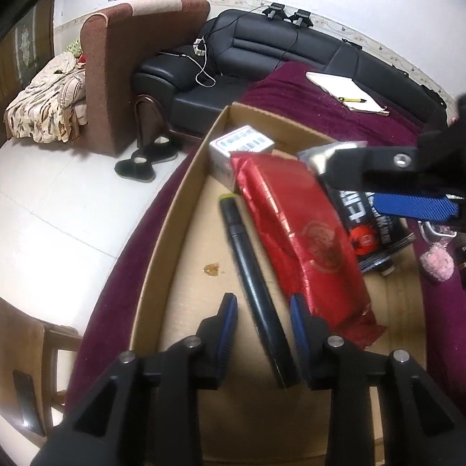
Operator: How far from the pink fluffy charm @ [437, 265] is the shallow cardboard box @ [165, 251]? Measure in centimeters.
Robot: Best guess: 28.8 cm.
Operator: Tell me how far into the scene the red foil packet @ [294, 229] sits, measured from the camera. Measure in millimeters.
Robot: It's roughly 141 mm from the lens.
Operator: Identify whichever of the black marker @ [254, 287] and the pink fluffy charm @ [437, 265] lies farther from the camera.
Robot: The pink fluffy charm lies farther out.
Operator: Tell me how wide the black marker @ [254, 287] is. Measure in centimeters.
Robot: Just about 1.5 cm.
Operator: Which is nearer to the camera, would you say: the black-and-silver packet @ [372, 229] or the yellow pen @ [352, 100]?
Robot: The black-and-silver packet sits closer.
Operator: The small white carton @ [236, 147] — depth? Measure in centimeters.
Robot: Estimated at 16.3 cm.
